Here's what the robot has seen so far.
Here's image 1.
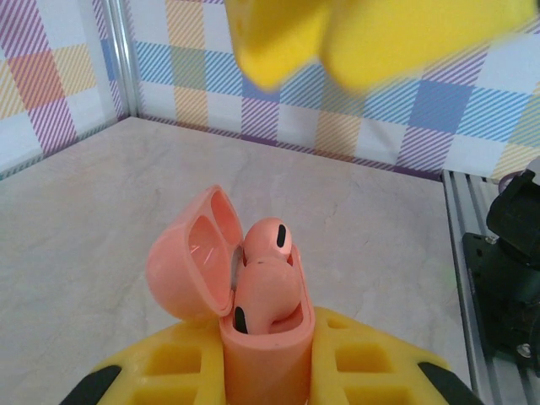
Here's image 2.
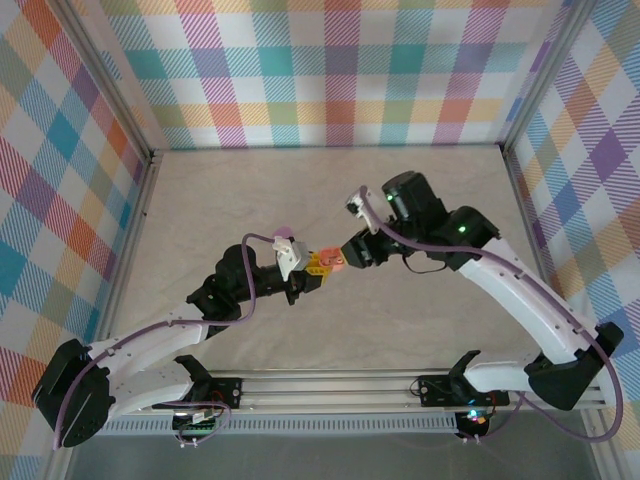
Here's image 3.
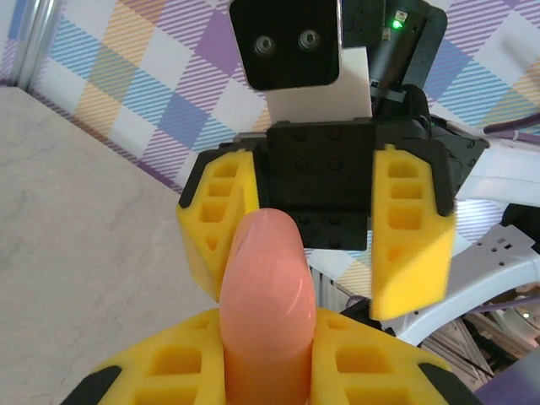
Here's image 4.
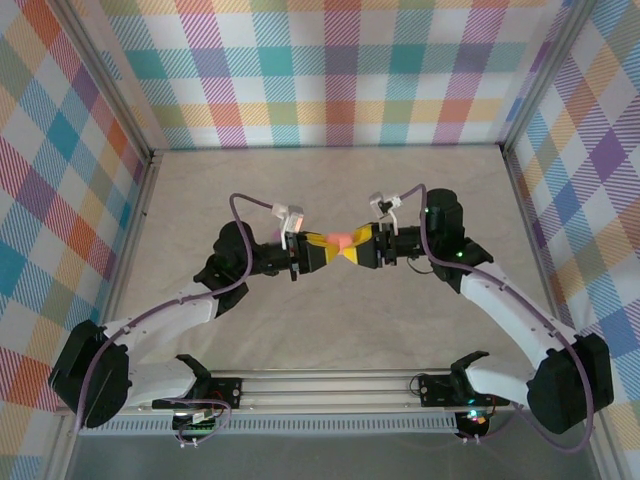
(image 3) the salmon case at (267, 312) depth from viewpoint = 6cm
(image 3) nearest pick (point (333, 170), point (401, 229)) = point (401, 229)
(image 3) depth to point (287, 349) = 6cm
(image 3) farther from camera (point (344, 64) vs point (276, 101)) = point (276, 101)
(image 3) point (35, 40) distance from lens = 66cm
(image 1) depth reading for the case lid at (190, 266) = 6cm
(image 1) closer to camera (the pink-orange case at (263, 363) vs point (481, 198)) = the pink-orange case at (263, 363)
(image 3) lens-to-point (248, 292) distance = 7cm
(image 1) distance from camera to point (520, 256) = 35cm
